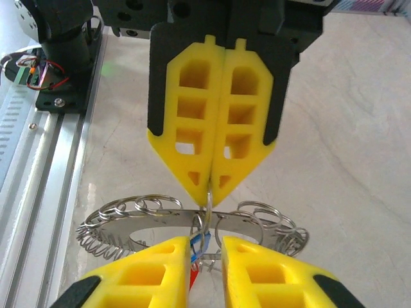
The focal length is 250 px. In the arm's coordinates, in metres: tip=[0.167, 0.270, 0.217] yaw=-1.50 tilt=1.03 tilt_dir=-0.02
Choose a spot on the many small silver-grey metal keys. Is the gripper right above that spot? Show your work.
Many small silver-grey metal keys: pixel (123, 222)
Spot straight below the gripper: (177, 291)
Offset right in the picture ≈ -0.038 m
Offset up in the picture ≈ 0.020 m
Picture right, in the arm's axes = (cos(yaw), sin(yaw)) = (cos(-1.50), sin(-1.50)) = (0.071, -0.997)
Picture up, in the arm's axes = (-sin(yaw), cos(yaw)) = (0.997, 0.071)
Move = offset right · picture right + offset up · picture up = -0.038 · (0.071, -0.997) + 0.020 · (0.997, 0.071) = (0.017, 0.039) m
Goal = tip + move = (0.167, 0.270) + (0.017, 0.039) = (0.184, 0.309) m
Length of the move = √(0.017² + 0.039²) = 0.043 m
Lined up (within 0.02 m)? 0.043 ≥ 0.02, so no
